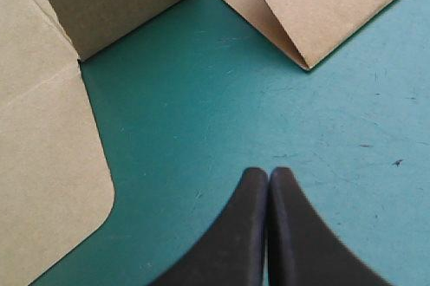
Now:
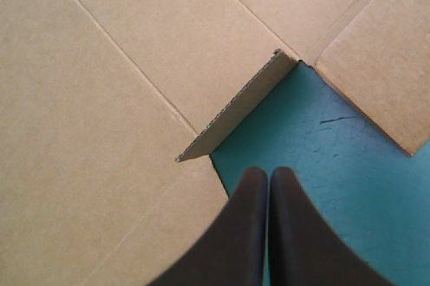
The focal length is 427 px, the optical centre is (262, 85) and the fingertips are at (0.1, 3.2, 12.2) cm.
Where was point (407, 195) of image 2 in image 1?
[302, 109]
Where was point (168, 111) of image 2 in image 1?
[41, 21]
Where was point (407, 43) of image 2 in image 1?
out of view
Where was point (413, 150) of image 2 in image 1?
[312, 62]
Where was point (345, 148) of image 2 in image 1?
[240, 65]
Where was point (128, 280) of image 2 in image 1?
out of view
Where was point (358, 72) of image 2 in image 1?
out of view
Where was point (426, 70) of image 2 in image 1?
out of view
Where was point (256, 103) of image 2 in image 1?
[151, 13]
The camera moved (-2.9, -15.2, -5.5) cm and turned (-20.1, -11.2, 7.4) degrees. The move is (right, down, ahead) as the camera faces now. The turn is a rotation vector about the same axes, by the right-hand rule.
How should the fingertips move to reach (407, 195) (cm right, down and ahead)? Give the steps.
In image 1: (302, 109)
Lens distortion: small
Without the rotation = (302, 109) rotated by (20.1, 11.2, -7.4) degrees = (386, -59)
Parallax in y = -59 - 195 = -254 px
Pixels from centre = -59 - 85 = -144 px
Depth = (focal length * move down - pixels from centre * move ahead) / parallax = (427 * (-15.2) - (-144) * (-5.5)) / (-254) = (-6490.4 - 792) / (-254) = -7282.4 / (-254) = 28.7 cm
Right of the camera = (x - centre x) * depth / focal length = (407 - 262) * 28.7 / 427 = 9.7 cm
Down from the camera = (y - centre y) * depth / focal length = (195 - 85) * 28.7 / 427 = 7.4 cm
Offset = (right, down, depth) - fingertips = (9.7, 7.4, 28.7) - (0.1, 3.2, 12.2) = (9.6, 4.2, 16.5) cm
Between the fingers? no
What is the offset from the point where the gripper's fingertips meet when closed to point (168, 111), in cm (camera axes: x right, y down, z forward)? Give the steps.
In image 1: (41, 21)
Lens distortion: small
Without the rotation = (41, 21) rotated by (20.1, 11.2, -7.4) degrees = (105, -109)
Parallax in y = -109 - 111 = -220 px
Pixels from centre = -109 - 85 = -194 px
Depth = (focal length * move down - pixels from centre * move ahead) / parallax = (427 * (-15.2) - (-194) * (-5.5)) / (-220) = (-6490.4 - 1067) / (-220) = -7557.4 / (-220) = 34.4 cm
Right of the camera = (x - centre x) * depth / focal length = (168 - 262) * 34.4 / 427 = -7.6 cm
Down from the camera = (y - centre y) * depth / focal length = (111 - 85) * 34.4 / 427 = 2.1 cm
Offset = (right, down, depth) - fingertips = (-7.6, 2.1, 34.4) - (0.1, 3.2, 12.2) = (-7.7, -1.1, 22.2) cm
Between the fingers? no
